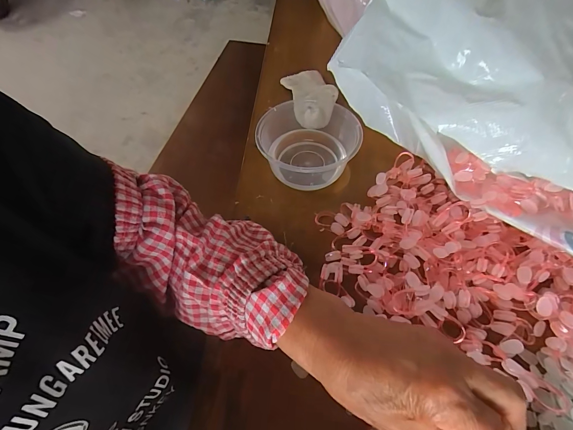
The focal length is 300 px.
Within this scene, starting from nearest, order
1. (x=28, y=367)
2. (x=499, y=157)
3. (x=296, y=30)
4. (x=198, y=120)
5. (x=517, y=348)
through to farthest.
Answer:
(x=28, y=367), (x=517, y=348), (x=499, y=157), (x=296, y=30), (x=198, y=120)

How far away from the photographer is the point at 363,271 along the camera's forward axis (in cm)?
28.9

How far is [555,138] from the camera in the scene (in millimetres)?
262

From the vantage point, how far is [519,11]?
0.26 metres

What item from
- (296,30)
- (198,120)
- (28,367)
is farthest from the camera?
(198,120)

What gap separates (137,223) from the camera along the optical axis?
0.24m

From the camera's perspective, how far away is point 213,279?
0.24 meters

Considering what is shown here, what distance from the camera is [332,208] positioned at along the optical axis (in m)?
0.35

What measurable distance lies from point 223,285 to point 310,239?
125 millimetres

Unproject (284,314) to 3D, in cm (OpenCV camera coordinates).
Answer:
(-0.2, 7.0, 21.0)

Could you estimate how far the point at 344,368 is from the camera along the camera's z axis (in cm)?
18.1

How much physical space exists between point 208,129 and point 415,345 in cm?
74.6

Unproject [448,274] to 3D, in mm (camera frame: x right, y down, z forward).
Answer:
(157, 58, 290)

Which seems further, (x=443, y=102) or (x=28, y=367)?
(x=443, y=102)

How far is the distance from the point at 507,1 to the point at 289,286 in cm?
30.0

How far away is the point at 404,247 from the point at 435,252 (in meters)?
0.03

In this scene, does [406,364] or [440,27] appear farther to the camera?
[440,27]

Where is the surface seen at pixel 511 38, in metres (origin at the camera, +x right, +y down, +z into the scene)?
(0.193, -0.151, 0.255)

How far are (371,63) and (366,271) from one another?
192 millimetres

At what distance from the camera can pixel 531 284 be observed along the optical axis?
0.901ft

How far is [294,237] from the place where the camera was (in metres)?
0.33

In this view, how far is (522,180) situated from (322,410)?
0.958 ft

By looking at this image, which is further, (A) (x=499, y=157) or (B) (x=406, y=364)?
(A) (x=499, y=157)
